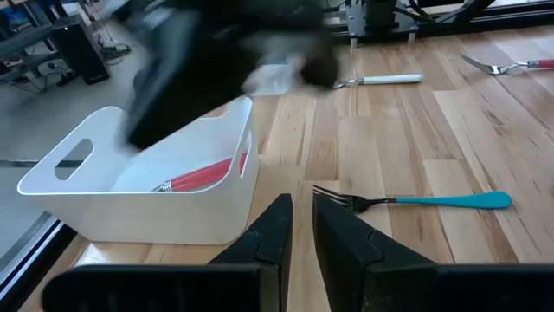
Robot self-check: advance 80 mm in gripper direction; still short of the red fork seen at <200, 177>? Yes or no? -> yes
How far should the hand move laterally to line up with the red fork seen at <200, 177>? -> About 101 mm to the left, I think.
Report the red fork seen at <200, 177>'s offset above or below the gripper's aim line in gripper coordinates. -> Go 75 mm down.
